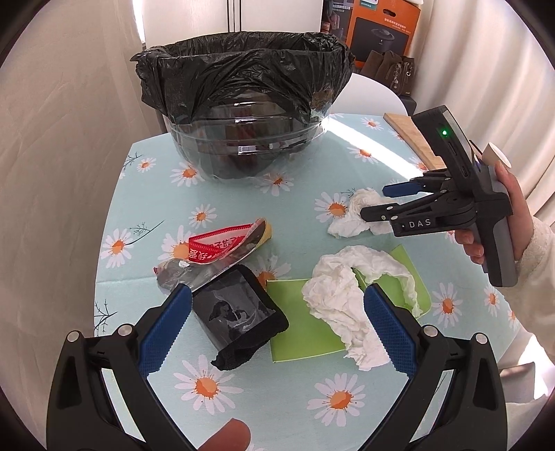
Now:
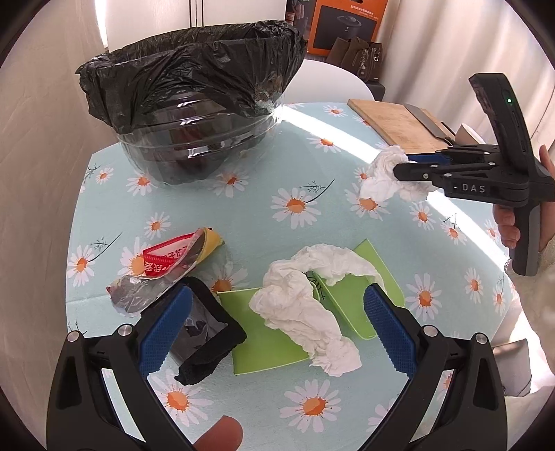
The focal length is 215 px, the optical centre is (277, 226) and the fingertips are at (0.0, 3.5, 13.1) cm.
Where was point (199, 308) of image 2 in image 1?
[247, 295]
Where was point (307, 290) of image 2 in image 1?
[354, 282]
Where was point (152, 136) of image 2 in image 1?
[209, 129]
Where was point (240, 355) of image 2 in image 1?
[278, 344]
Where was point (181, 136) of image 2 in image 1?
[237, 133]
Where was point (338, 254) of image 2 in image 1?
[376, 256]
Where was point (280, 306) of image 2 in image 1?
[332, 293]
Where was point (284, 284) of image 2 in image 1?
[334, 275]
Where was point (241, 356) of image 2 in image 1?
[279, 345]
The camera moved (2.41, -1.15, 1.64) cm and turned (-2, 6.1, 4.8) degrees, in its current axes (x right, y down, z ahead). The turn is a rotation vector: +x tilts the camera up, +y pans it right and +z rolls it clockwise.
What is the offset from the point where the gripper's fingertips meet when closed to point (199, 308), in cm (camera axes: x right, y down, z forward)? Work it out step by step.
Match in image 1: (247, 295)
Lens distortion: too large to triangulate
Estimated depth ≈ 14.7 cm
Right of the camera ≈ -5.9 cm
Down from the camera ≈ 6.3 cm
Offset = (right, down, depth) − fingertips = (-5.9, 6.3, 14.7) − (0.0, 3.5, 13.1) = (-5.9, 2.8, 1.6) cm
Would closing now pinch that exact spot? no
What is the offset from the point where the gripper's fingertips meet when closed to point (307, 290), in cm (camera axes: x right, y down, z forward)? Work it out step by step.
Match in image 1: (354, 282)
Lens distortion: too large to triangulate
Estimated depth ≈ 14.0 cm
Right of the camera ≈ 2.0 cm
Down from the camera ≈ 4.4 cm
Offset = (right, down, depth) − fingertips = (2.0, 4.4, 14.0) − (0.0, 3.5, 13.1) = (2.0, 0.9, 0.9) cm
Would closing now pinch that exact spot? maybe
